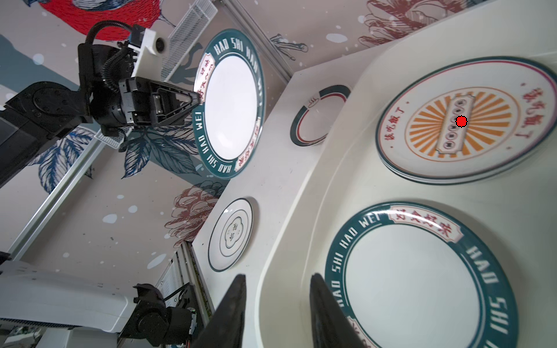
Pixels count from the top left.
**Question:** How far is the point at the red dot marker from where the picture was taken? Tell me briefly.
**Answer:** Looks like 25.4 cm.

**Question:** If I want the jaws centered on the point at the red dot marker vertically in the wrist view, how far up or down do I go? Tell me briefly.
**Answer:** Should be 2.8 cm up.

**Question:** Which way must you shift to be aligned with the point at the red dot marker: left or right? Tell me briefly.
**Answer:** I'd say right.

